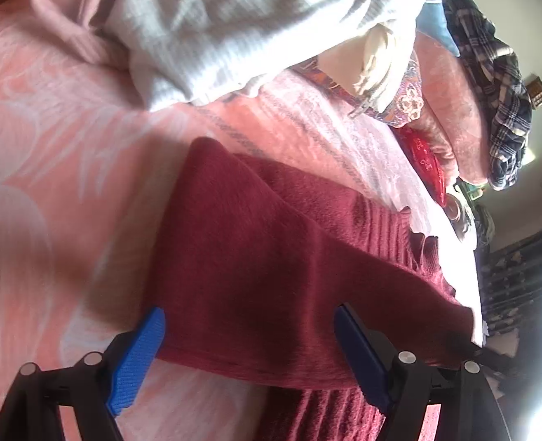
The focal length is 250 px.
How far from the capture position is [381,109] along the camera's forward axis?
32.3 centimetres

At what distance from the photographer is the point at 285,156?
269 millimetres

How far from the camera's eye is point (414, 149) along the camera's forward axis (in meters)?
0.603

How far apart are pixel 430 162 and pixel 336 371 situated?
0.687m

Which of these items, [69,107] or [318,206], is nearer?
[69,107]

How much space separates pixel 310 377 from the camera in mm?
132

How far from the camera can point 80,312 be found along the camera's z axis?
0.353 feet

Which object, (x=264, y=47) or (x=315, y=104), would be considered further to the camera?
(x=315, y=104)

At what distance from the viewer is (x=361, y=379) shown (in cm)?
7.4

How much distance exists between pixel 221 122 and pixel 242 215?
0.407ft

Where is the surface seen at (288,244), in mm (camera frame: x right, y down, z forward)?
(12, 16, 171)

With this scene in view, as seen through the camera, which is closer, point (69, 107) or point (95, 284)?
point (95, 284)

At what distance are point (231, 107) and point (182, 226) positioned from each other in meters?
0.170

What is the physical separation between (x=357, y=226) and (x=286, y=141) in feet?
0.408

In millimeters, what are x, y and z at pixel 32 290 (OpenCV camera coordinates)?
(-136, 38, 93)

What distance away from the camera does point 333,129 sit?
1.213ft

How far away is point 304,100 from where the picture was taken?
1.182 feet
